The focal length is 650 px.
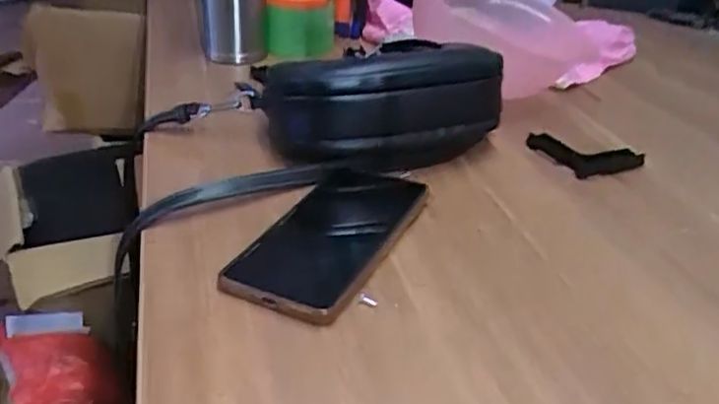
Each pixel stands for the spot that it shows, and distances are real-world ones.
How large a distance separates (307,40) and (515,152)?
1.119 ft

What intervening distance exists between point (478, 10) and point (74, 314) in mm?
901

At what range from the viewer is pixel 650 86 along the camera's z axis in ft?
2.492

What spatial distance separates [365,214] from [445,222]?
100 mm

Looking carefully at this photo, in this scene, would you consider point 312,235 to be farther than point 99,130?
No

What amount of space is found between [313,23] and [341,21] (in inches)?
4.17

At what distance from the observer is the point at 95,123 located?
1390 millimetres

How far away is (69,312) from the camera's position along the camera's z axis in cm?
117.9

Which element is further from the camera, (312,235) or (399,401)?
(312,235)

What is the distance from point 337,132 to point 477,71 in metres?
0.121

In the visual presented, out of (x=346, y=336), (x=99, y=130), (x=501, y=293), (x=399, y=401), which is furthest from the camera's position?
(x=99, y=130)

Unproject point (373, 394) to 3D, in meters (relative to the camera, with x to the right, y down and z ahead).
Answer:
(0.007, 0.094, 0.315)

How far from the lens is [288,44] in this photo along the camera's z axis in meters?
0.788

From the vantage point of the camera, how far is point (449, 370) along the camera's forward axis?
334mm

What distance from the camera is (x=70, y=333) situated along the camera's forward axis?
1.117 meters

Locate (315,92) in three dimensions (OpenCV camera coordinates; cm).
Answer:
(-3.3, -8.3, 48.7)

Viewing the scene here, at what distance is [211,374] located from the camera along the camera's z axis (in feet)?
1.059

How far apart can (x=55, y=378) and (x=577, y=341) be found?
939mm

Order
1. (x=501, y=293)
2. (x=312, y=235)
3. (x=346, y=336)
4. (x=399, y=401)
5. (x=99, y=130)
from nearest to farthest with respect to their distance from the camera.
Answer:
(x=399, y=401) → (x=346, y=336) → (x=501, y=293) → (x=312, y=235) → (x=99, y=130)

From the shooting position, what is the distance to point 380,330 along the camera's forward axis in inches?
14.00

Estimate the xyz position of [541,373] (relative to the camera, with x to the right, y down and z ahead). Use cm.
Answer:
(9.4, 8.9, 33.4)

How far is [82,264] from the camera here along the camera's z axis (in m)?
1.108

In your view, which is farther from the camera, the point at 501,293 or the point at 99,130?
the point at 99,130
